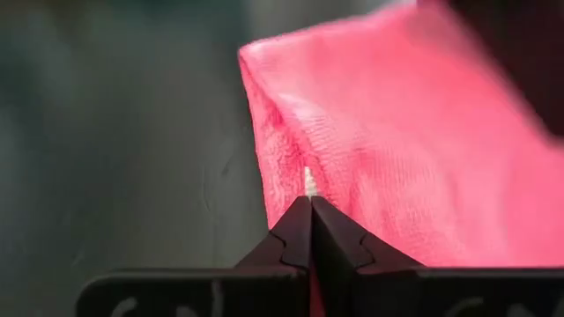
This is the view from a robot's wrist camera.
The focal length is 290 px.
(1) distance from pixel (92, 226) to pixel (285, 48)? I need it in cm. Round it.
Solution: approximately 12 centimetres
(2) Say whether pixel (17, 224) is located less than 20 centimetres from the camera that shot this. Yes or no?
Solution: yes
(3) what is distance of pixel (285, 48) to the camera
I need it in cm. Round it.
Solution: approximately 15 centimetres
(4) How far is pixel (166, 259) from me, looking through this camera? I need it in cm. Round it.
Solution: approximately 11 centimetres
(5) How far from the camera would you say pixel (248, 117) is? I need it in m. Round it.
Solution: approximately 0.15 metres
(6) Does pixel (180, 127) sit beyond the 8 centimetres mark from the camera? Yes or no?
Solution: yes
